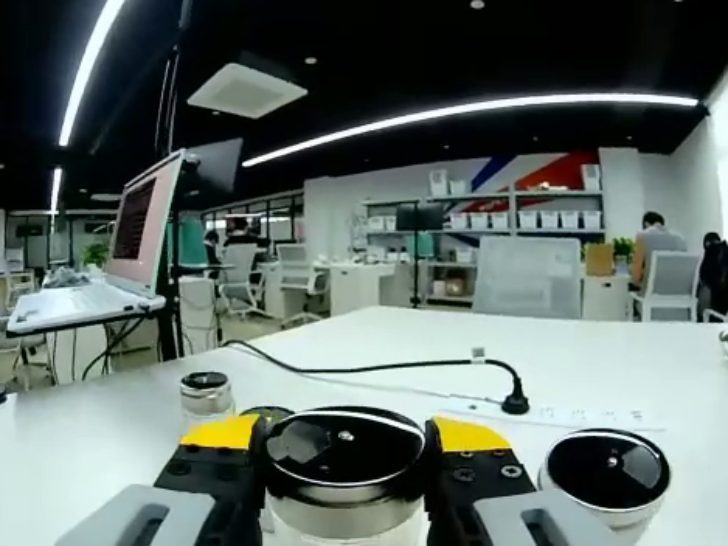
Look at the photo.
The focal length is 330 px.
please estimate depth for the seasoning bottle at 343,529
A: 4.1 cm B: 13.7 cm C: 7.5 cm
C
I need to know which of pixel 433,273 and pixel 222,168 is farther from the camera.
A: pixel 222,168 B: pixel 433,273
B
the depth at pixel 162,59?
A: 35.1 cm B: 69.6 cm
A
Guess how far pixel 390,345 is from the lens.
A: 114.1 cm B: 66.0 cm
B
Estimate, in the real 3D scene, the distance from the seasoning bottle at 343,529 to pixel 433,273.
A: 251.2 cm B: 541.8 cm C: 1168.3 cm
B
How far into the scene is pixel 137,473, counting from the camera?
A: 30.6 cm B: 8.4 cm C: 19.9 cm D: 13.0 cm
C
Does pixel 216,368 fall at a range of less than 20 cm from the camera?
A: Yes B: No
B
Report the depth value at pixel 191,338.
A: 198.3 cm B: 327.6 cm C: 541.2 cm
A
